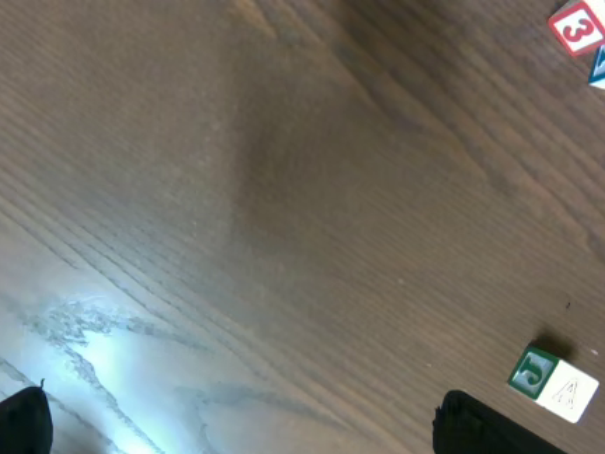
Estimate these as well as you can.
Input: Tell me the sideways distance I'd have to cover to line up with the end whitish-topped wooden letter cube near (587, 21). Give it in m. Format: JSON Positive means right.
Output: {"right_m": 0.200}
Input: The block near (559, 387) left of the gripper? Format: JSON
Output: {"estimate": false}
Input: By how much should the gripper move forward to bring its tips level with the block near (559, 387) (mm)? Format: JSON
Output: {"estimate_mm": 136}
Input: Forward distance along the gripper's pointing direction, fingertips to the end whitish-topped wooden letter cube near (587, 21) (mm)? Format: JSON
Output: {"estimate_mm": 225}
